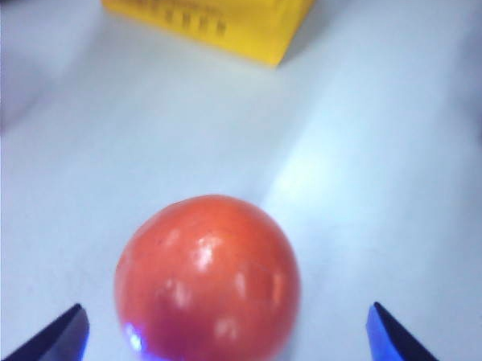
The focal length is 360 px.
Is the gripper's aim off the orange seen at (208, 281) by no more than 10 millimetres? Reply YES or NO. NO
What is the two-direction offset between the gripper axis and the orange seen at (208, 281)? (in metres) Left 0.012 metres / down 0.027 metres.
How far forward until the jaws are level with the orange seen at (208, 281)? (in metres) Approx. 0.033 metres.
